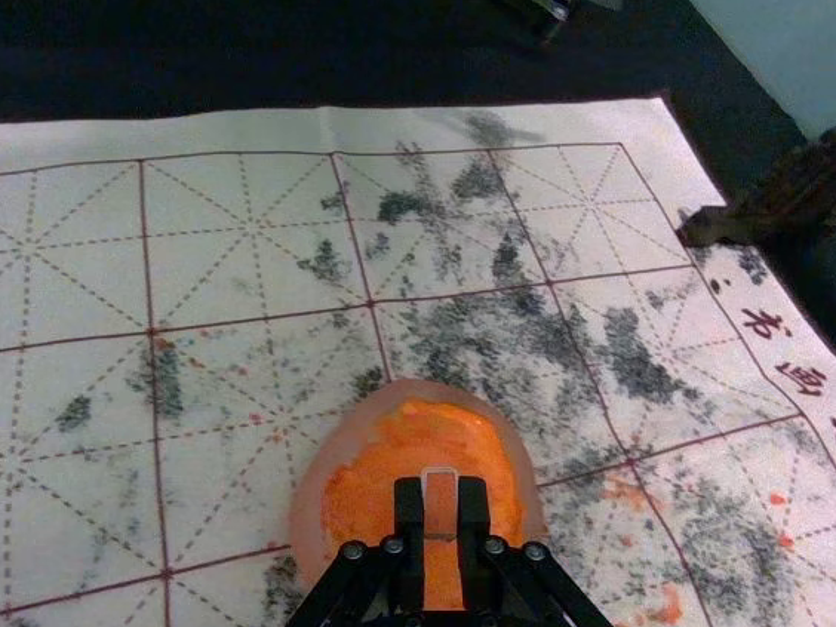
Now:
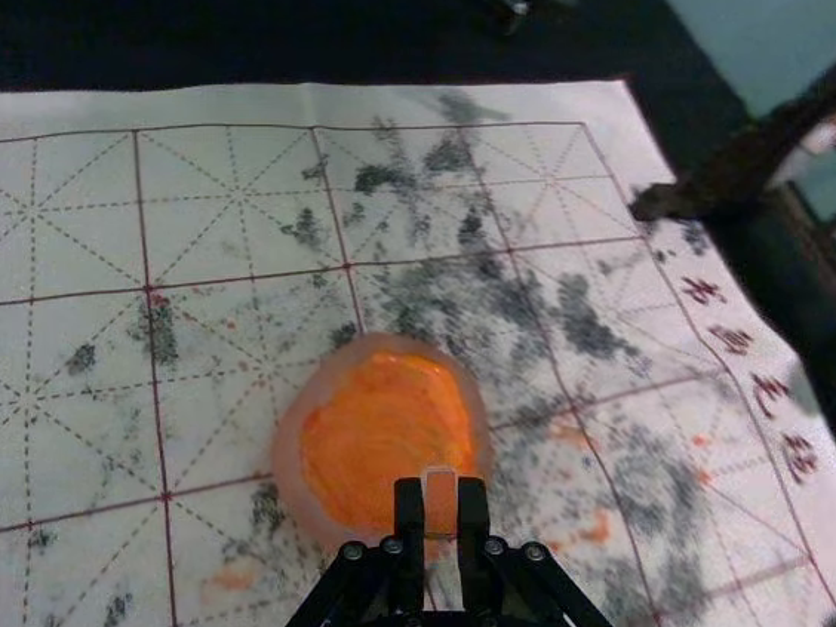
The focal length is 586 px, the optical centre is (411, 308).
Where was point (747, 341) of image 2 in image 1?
[821, 380]
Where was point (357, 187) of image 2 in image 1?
[381, 217]
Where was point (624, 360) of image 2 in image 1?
[684, 405]
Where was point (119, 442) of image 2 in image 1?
[114, 510]
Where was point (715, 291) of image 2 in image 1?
[779, 323]
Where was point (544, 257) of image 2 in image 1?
[587, 289]
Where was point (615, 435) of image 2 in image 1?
[680, 492]
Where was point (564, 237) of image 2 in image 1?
[607, 267]
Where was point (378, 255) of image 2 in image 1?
[405, 291]
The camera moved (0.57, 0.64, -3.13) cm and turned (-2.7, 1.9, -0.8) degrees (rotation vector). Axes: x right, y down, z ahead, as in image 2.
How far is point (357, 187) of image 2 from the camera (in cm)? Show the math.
Same point in image 1: (381, 217)
Lens distortion: small
Corrected for the turn = (381, 217) rotated by (2.7, -1.9, 0.8) degrees = (363, 188)
Parallax in x = 363 - 357 = 6 px, too small to triangulate
Estimated depth ≈ 33.9 cm
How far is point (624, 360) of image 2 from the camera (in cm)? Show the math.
Same point in image 1: (684, 405)
Lens distortion: small
Corrected for the turn = (684, 405) rotated by (2.7, -1.9, 0.8) degrees = (658, 379)
Parallax in x = 658 - 624 = 34 px
Pixels from centre = 658 - 411 = 247 px
Depth = (focal length · move right - pixels from centre · move ahead) / parallax = (586 · 0.57 - 247 · (-3.13)) / 34 = (334.02 - (-773.11)) / 34 = 1107.13 / 34 = 32.6 cm
